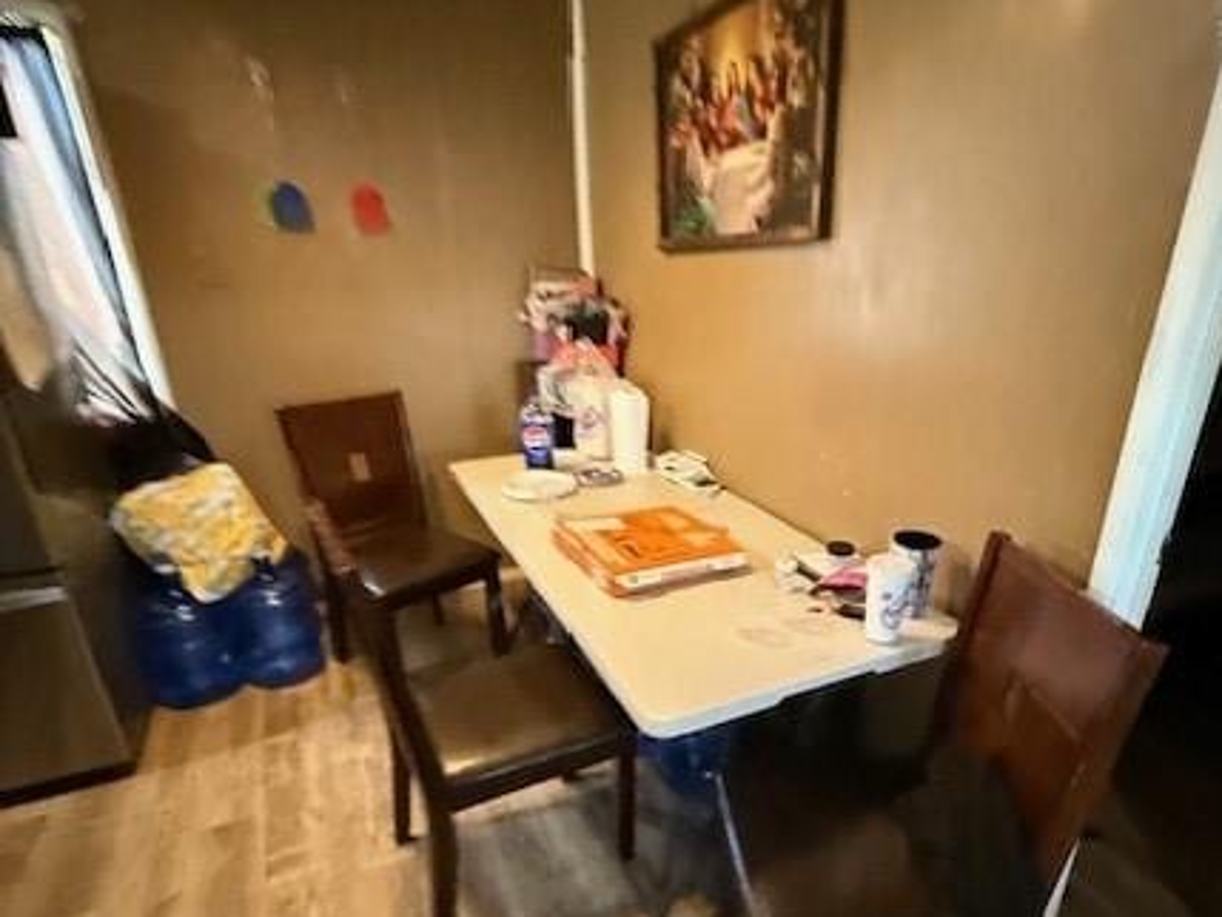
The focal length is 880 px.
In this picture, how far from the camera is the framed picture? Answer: 1.71 meters
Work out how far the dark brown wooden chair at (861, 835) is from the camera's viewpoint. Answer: 1.27 meters
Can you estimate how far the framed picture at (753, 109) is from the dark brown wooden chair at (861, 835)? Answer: 1.35 meters
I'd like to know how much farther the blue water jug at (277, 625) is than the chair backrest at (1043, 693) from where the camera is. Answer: 1.11 meters
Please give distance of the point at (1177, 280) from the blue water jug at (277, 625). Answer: 2.12 meters
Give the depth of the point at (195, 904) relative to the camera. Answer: 1.64 meters
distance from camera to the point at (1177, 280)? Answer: 1.08 meters
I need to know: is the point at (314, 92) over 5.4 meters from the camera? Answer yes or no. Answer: no
